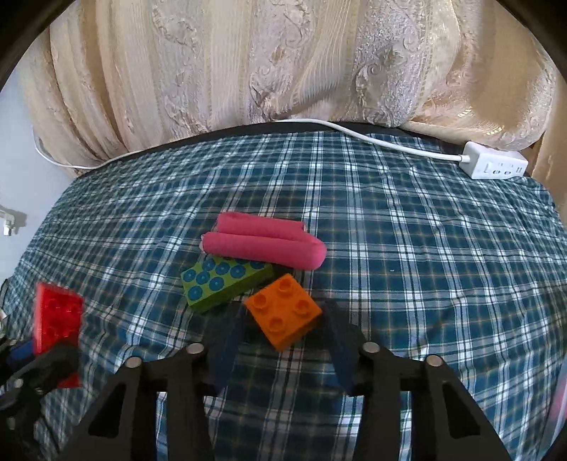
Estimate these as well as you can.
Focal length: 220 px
Euclidean the orange brick @ <283, 310>–the pink rolled cloth @ <264, 244> (cm) ... 4.3
width across the orange brick (cm) ... 3.2
proximity winner the orange brick vs the blue plaid cloth @ <425, 266> ... orange brick
distance from camera to the pink rolled cloth @ <264, 244> (cm) ... 13.4
